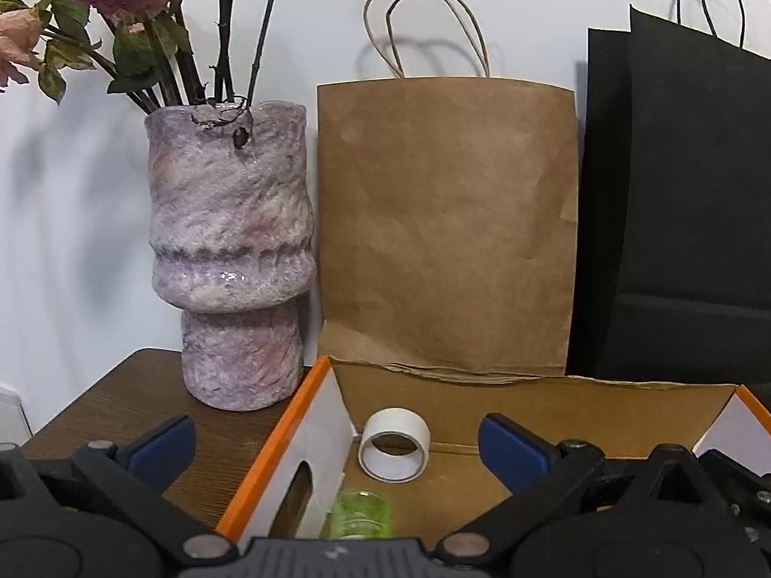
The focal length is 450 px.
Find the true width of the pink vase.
approx. 12.1 centimetres
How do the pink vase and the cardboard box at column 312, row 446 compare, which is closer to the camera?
the cardboard box
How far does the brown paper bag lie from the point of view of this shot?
approx. 30.9 centimetres
